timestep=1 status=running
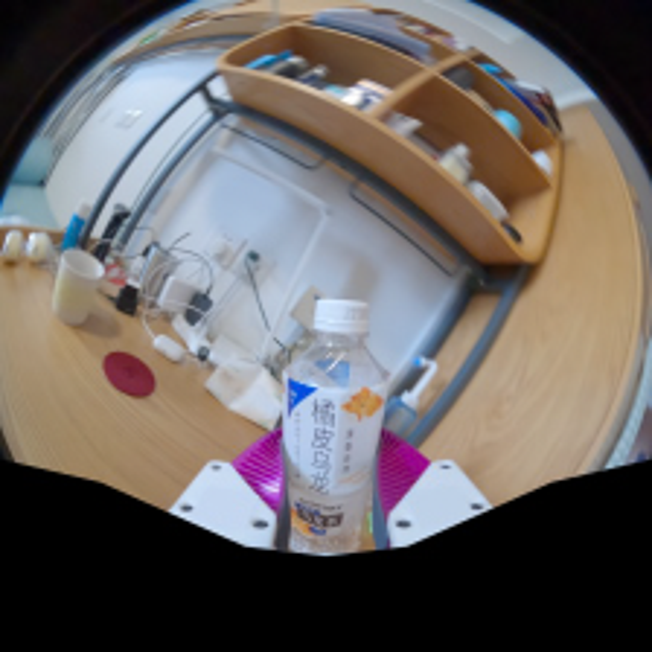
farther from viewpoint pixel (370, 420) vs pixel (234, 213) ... pixel (234, 213)
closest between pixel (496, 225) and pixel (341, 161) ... pixel (496, 225)
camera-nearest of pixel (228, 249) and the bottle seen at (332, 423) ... the bottle seen at (332, 423)
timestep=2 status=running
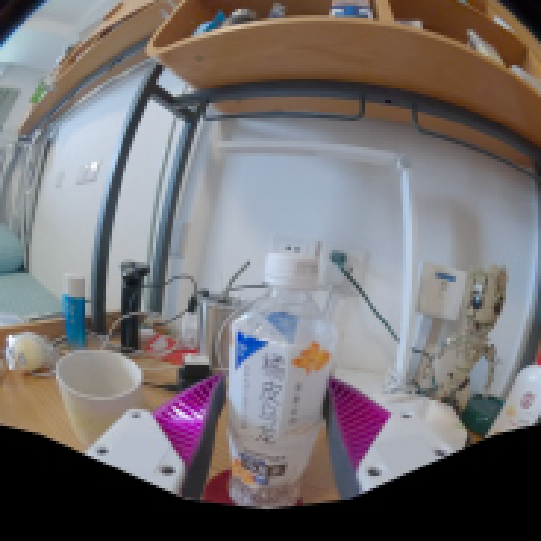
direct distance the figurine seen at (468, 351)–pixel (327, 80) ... 18in
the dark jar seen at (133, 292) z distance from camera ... 14in
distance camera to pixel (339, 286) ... 18in
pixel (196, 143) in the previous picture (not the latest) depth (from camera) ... 19in
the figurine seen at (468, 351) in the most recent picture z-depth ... 10in
